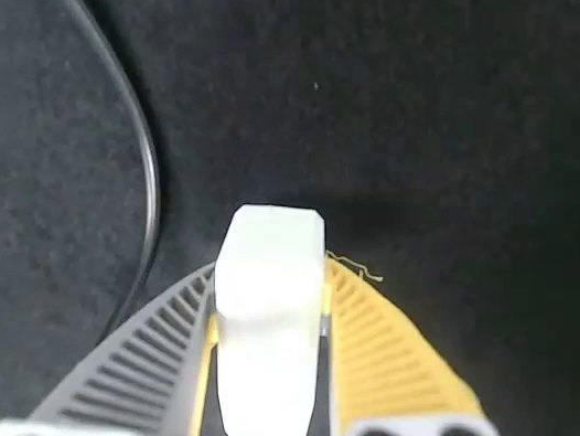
camera depth of the white plug at pixel <267, 316> = 10.6 cm
distance from camera to pixel <176, 78> = 11.8 cm
measured distance the white plug at pixel <267, 316> to pixel <527, 184> = 7.1 cm
true distance pixel <329, 167> to pixel <11, 289> = 9.4 cm
depth at pixel <329, 167> = 12.4 cm
